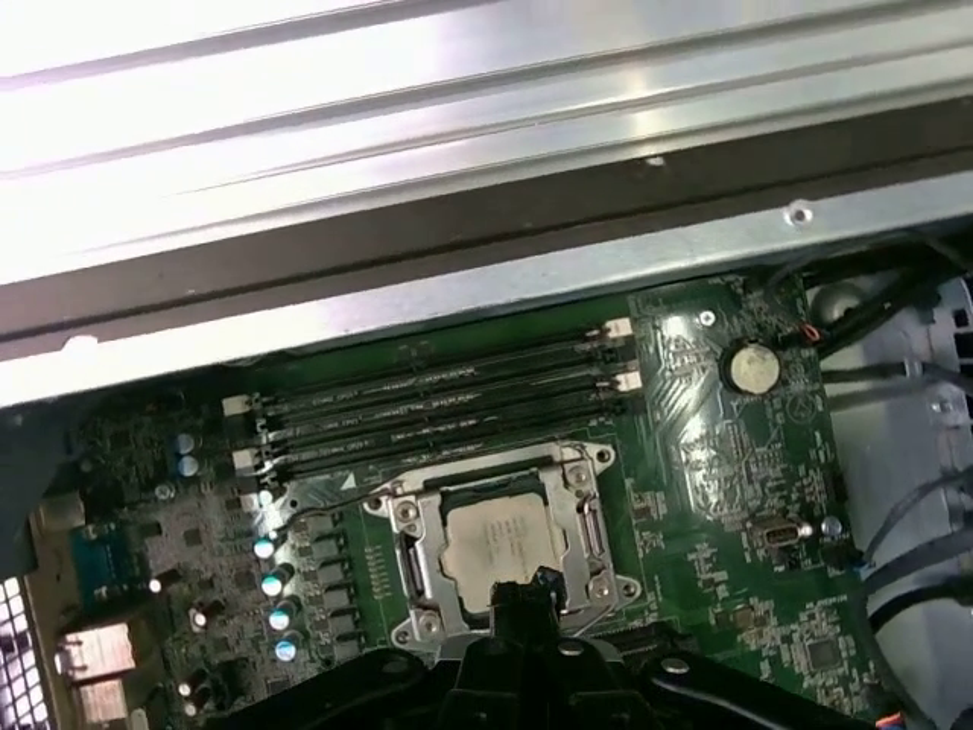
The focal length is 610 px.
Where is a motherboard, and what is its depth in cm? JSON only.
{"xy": [298, 510], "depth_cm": 24.4}
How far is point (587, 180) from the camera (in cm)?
9.3
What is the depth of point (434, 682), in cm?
11.3
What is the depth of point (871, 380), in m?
0.27
